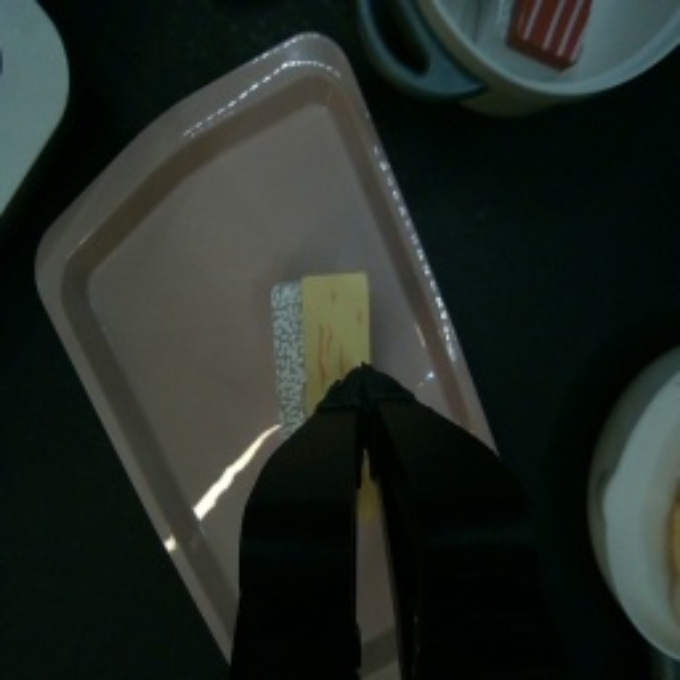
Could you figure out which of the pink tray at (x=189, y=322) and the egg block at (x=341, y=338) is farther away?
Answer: the pink tray
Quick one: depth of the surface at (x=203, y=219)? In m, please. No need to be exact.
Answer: 0.18 metres
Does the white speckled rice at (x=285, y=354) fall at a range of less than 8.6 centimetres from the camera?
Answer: no
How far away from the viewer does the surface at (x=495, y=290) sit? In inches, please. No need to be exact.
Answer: 7 inches
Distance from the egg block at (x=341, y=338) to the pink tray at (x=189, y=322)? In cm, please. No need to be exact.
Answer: 7 centimetres
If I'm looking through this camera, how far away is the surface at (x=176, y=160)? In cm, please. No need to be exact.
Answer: 17 centimetres
